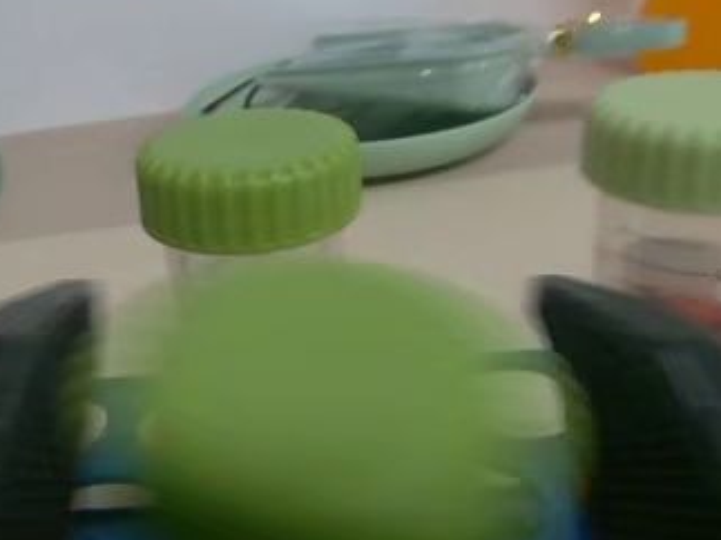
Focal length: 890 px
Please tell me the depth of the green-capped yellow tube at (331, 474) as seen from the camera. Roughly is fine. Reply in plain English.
I'd say 0.08 meters.
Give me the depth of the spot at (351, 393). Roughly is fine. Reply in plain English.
Depth: 0.08 meters.
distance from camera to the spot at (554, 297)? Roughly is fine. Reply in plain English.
About 0.11 meters.
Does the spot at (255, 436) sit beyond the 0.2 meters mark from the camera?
no
